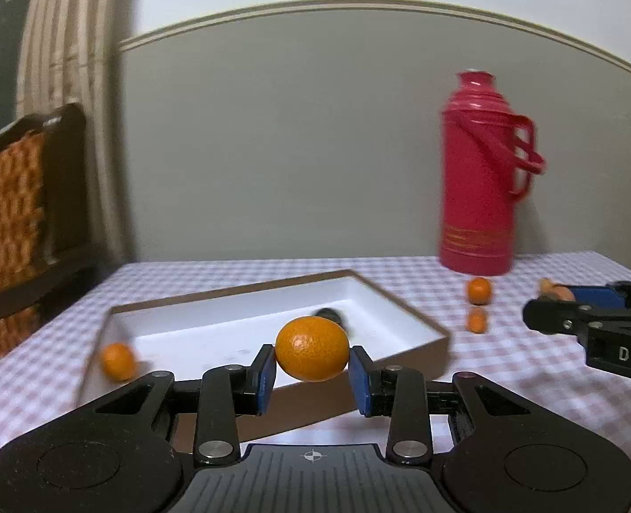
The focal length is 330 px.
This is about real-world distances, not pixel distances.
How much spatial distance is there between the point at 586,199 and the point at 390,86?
0.558 meters

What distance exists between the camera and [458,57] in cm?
56.4

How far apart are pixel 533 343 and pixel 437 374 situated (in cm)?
14.6

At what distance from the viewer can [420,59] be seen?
0.574 m

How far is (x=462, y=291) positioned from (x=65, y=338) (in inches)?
23.10

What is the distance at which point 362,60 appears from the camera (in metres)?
0.584

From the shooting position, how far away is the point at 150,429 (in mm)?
62

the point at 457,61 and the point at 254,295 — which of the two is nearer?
the point at 254,295

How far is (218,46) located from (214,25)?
0.060 meters

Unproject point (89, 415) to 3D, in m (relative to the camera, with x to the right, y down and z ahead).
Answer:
(-0.056, 0.038, 0.061)

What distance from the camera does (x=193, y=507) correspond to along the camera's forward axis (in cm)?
4.1

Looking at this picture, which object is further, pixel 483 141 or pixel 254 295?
pixel 483 141

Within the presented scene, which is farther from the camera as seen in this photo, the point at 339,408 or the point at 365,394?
the point at 339,408

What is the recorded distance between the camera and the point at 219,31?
577 mm

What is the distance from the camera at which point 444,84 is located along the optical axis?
0.584 m

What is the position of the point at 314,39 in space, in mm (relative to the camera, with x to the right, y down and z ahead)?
(-2, -447, 577)

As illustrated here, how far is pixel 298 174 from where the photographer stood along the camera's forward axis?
658 mm
